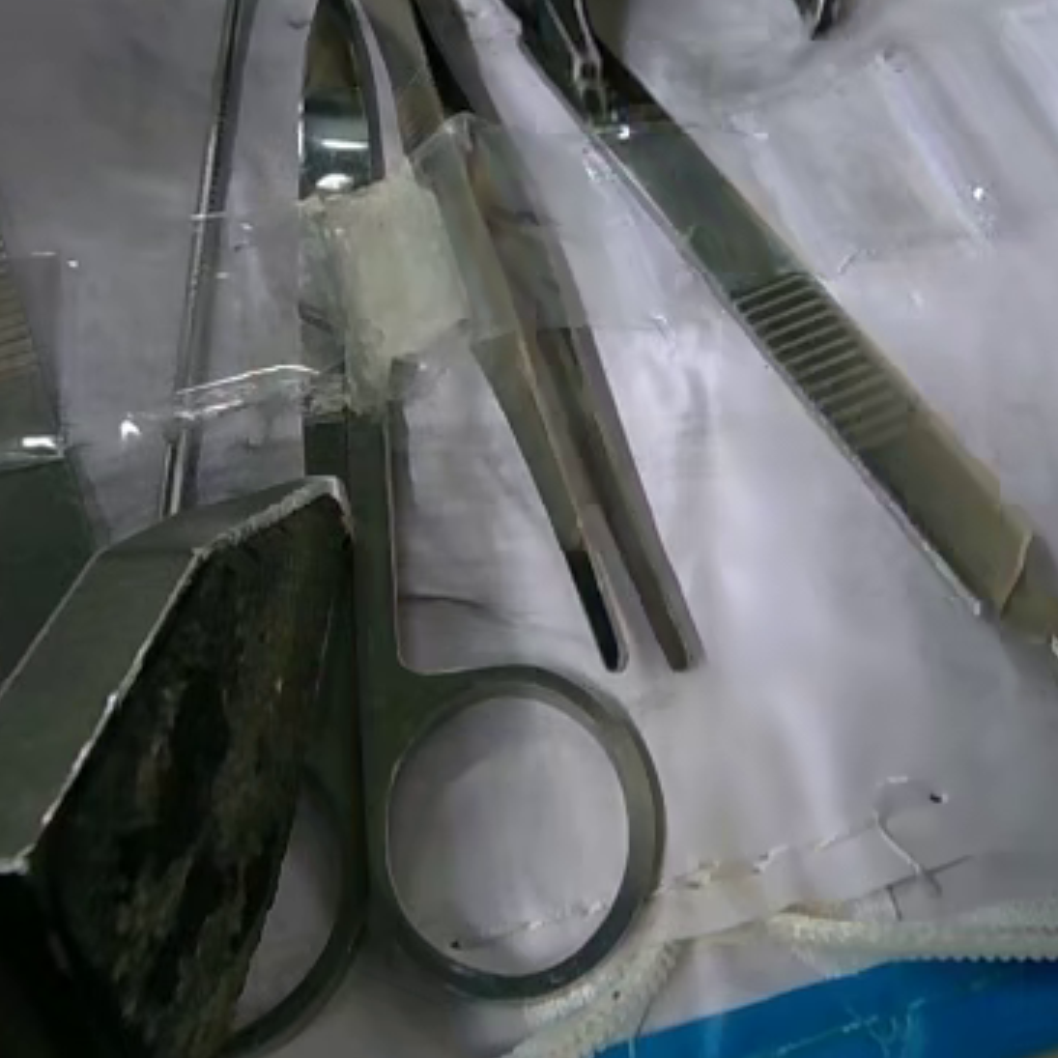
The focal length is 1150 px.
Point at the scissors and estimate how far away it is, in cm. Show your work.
Pixel: (386, 705)
Edges: (318, 728), (652, 768)
Apparent size = √((652 - 318)² + (768 - 728)²) = 336 px
Physical size ≈ 2.7 cm
Depth = focal length × physical size / apparent size = 1150 × 2.7 / 336 = 9.2 cm
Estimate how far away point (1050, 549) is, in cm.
10.1
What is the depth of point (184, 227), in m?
0.12
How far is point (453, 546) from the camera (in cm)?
10.1
